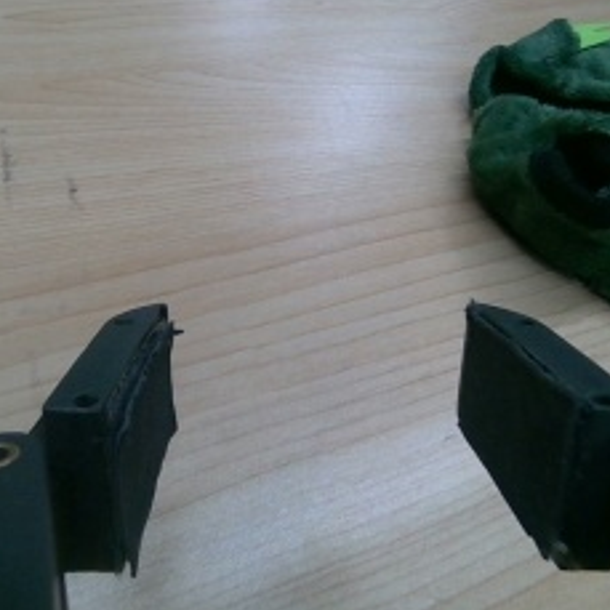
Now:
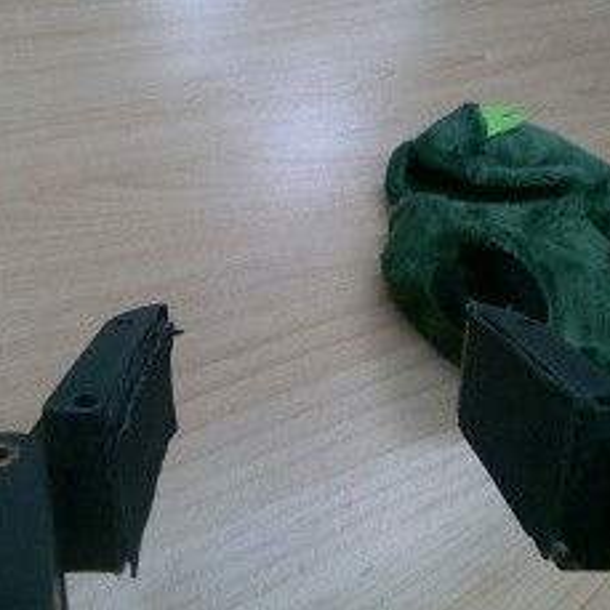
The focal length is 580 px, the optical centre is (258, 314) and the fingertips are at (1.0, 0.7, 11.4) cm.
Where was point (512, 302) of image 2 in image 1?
out of view
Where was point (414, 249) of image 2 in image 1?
[505, 140]
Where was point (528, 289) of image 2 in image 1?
out of view
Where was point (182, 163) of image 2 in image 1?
[262, 59]
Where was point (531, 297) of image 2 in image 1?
out of view
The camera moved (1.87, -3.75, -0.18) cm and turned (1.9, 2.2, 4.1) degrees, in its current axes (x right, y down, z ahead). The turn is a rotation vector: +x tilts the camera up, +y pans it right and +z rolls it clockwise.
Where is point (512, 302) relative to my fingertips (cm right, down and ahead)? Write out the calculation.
In image 1: out of view, so can't triangulate
Depth ~ 18.2 cm
Right of the camera = (x - centre x) * depth / focal length = (512 - 258) * 18.2 / 580 = 8.0 cm
Down from the camera = (y - centre y) * depth / focal length = (302 - 314) * 18.2 / 580 = -0.4 cm
From the fingertips = (right, down, depth) - fingertips = (8.0, -0.4, 18.2) - (1.0, 0.7, 11.4) = (7.0, -1.1, 6.8) cm
Between the fingers? no
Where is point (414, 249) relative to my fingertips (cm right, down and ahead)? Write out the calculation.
In image 1: (505, 140)
Lens distortion: small
Corrected for the turn = (505, 140) rotated by (-1.9, -2.2, -4.1) degrees = (465, 147)
Parallax in y = 147 - 249 = -102 px
Pixels from centre = 147 - 314 = -167 px
Depth = (focal length * move down - pixels from centre * move ahead) / parallax = (580 * (-3.75) - (-167) * (-0.18)) / (-102) = (-2175 - 30.06) / (-102) = -2205.06 / (-102) = 21.6 cm
Right of the camera = (x - centre x) * depth / focal length = (414 - 258) * 21.6 / 580 = 5.8 cm
Down from the camera = (y - centre y) * depth / focal length = (249 - 314) * 21.6 / 580 = -2.4 cm
From the fingertips = (right, down, depth) - fingertips = (5.8, -2.4, 21.6) - (1.0, 0.7, 11.4) = (4.8, -3.1, 10.2) cm
Between the fingers? no
